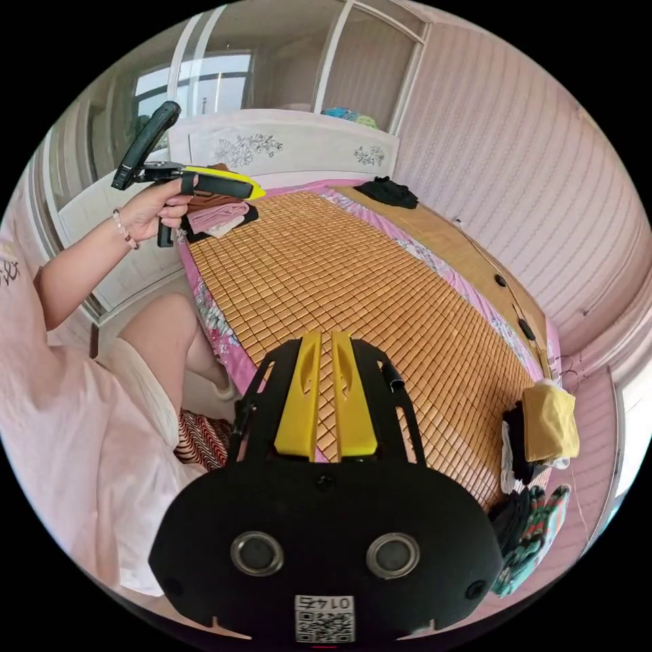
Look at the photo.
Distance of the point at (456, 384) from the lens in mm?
475
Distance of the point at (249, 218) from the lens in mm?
703
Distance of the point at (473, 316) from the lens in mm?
663
